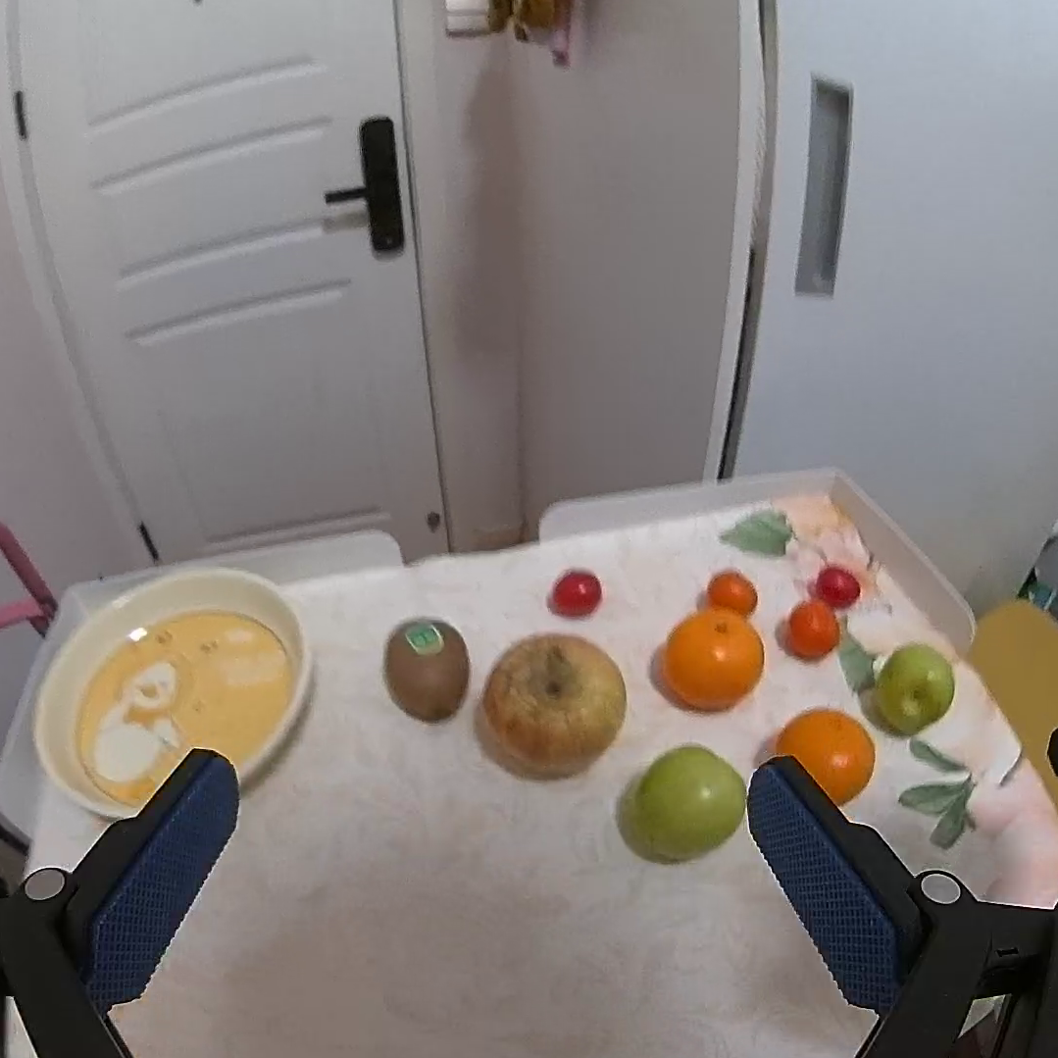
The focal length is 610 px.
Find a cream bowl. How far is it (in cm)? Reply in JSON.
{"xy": [173, 686], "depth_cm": 35.5}
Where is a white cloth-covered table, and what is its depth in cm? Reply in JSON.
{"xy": [462, 966], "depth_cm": 23.4}
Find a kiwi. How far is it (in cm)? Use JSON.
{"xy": [428, 669], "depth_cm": 32.9}
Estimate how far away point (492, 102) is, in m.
0.85
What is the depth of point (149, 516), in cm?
126.8
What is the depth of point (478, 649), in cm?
37.9
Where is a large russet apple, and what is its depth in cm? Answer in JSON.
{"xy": [555, 703], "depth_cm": 28.1}
